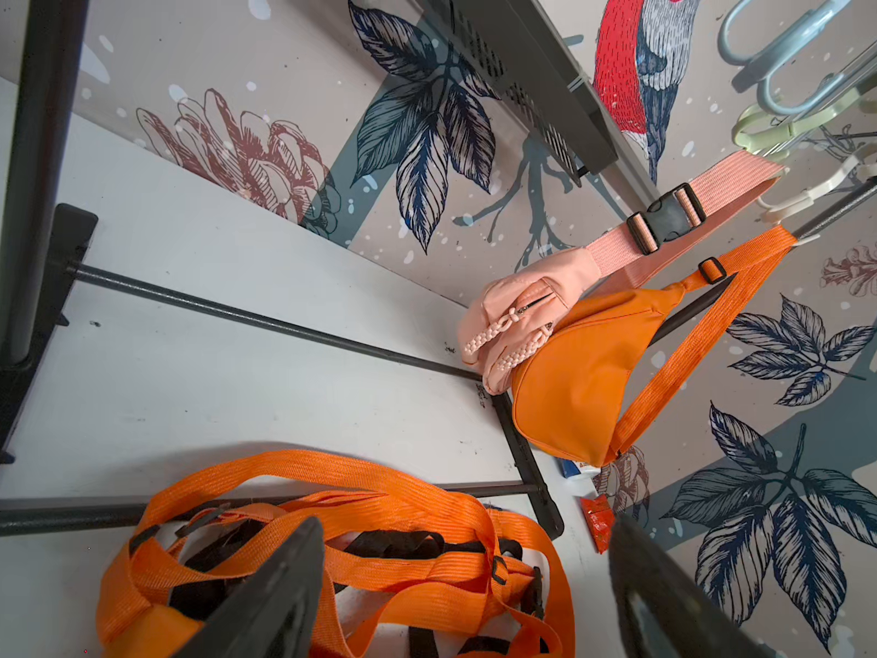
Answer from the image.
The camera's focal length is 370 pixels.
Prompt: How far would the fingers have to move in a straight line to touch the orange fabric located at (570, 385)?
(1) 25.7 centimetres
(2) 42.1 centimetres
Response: 2

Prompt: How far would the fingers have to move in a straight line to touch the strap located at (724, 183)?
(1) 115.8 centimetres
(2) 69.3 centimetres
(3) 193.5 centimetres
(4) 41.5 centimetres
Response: 4

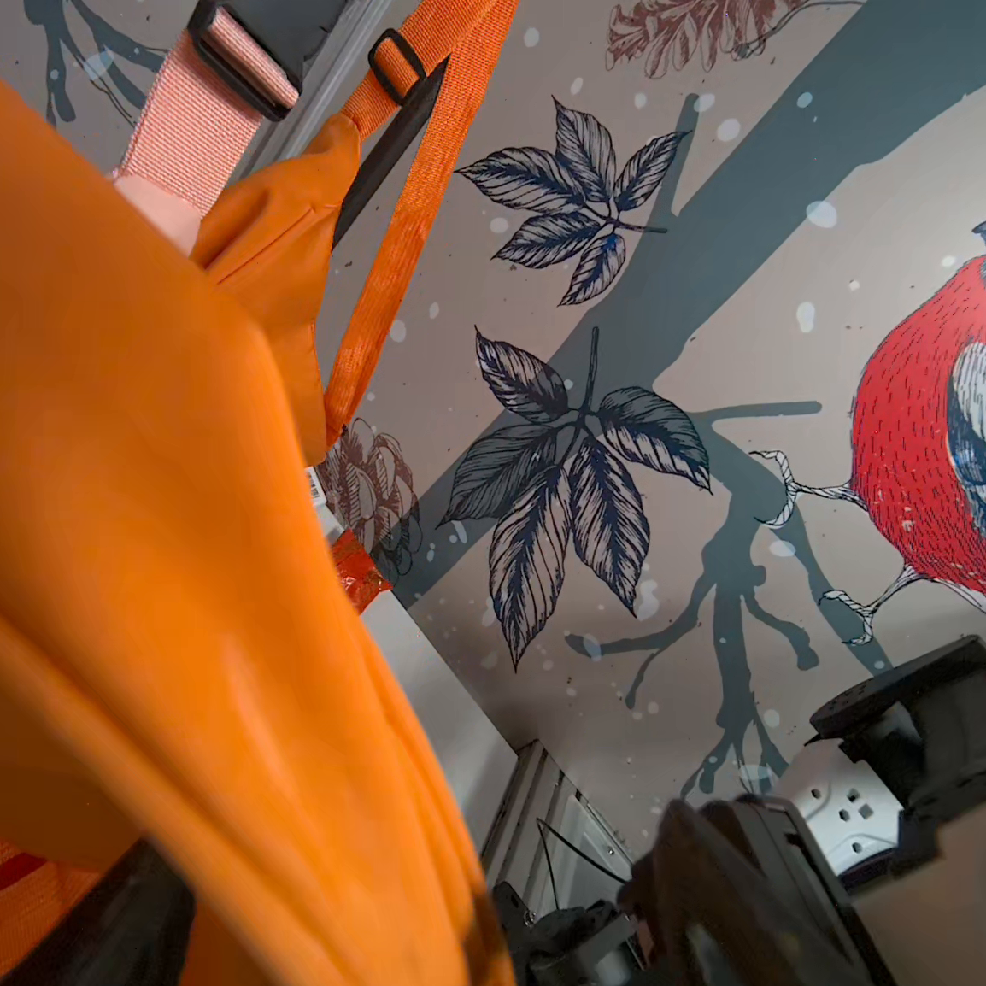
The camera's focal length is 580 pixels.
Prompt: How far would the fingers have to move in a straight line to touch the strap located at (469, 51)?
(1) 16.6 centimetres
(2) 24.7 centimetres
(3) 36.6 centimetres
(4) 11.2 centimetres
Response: 3

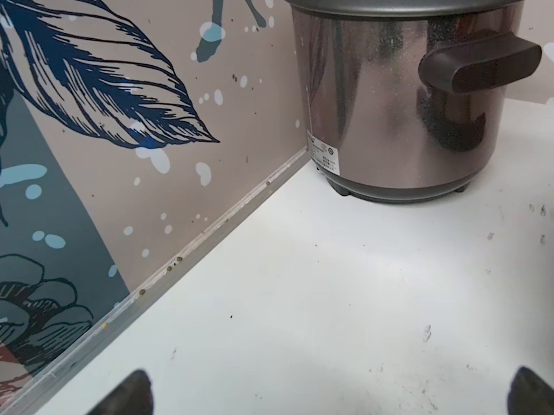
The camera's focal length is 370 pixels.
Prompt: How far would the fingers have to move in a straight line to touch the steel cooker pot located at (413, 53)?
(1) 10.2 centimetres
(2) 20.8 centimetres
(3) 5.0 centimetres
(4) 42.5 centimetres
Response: 2

